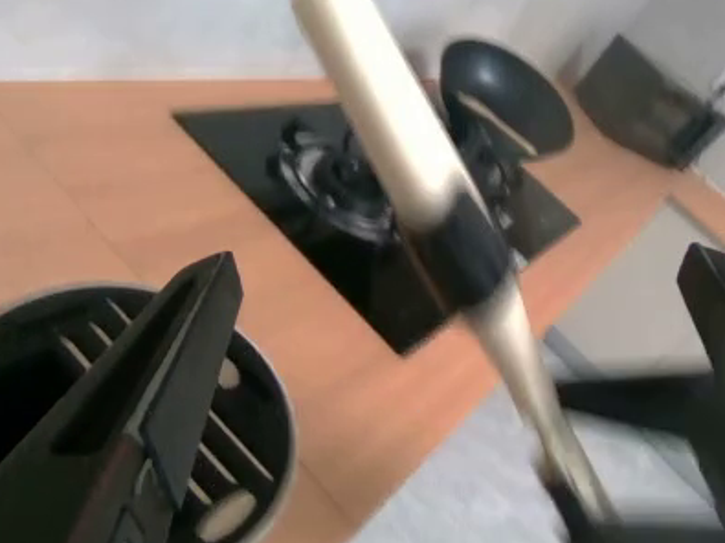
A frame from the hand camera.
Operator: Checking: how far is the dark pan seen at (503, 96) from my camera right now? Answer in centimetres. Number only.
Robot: 115.9
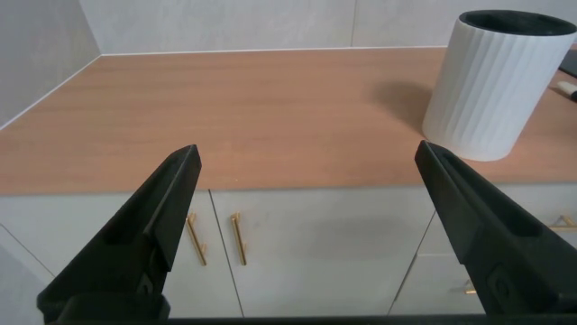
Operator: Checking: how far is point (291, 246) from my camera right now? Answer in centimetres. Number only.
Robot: 57.3
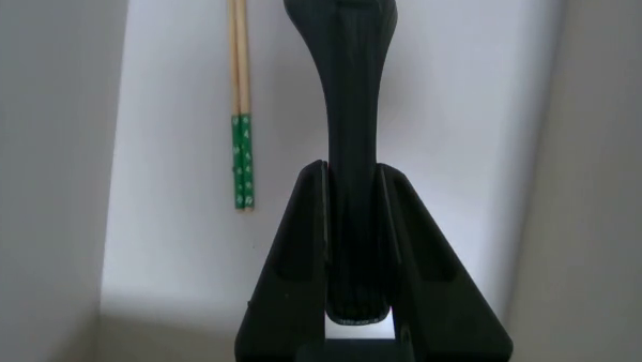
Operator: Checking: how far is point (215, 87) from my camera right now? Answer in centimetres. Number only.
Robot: 28.1
